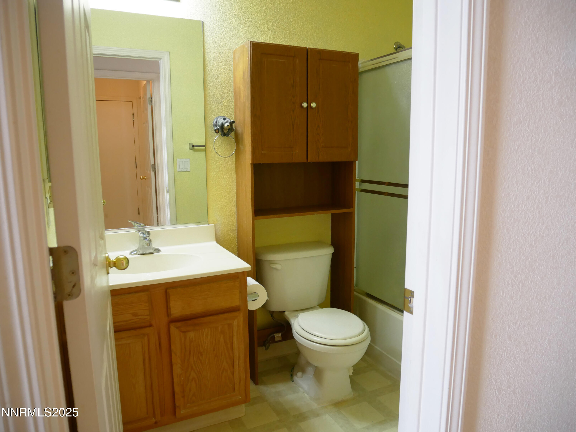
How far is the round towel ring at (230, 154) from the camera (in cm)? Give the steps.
Edges: (212, 146), (236, 146)
True size ≈ 12.7 cm
Size in the image = 236 - 212 = 24 px
Focal length ≈ 400 px
Depth = focal length × true size / size in the image = 400 × 12.7 / 24 = 211.7 cm
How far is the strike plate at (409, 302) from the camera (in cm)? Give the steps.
Edges: (409, 289), (408, 312)
True size ≈ 5.6 cm
Size in the image = √((409 - 408)² + (312 - 289)²) = 23 px
Depth = focal length × true size / size in the image = 400 × 5.6 / 23 = 97.4 cm
